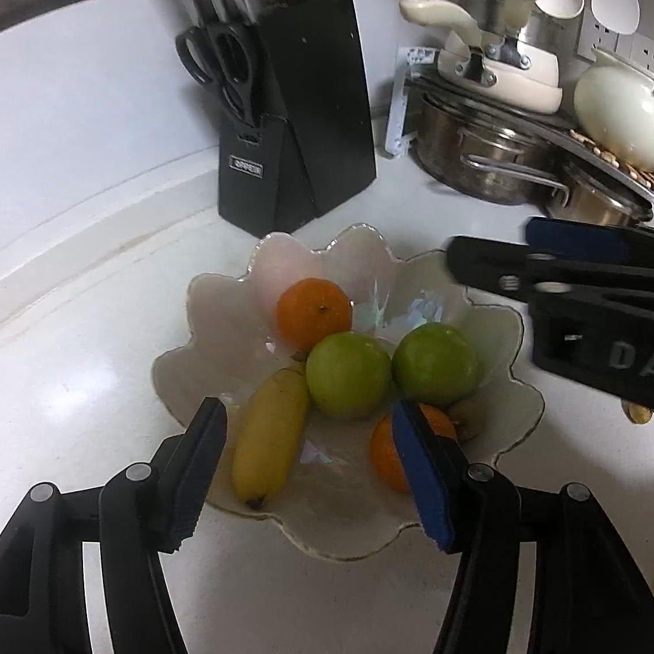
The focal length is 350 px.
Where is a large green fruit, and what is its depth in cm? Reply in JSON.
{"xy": [349, 374], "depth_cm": 17.7}
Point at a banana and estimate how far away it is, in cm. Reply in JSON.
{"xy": [270, 439], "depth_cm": 15.6}
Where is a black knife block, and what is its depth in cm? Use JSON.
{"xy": [286, 170], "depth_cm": 27.0}
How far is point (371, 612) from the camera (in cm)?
13.1
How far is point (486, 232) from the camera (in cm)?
35.2
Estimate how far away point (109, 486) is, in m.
0.067
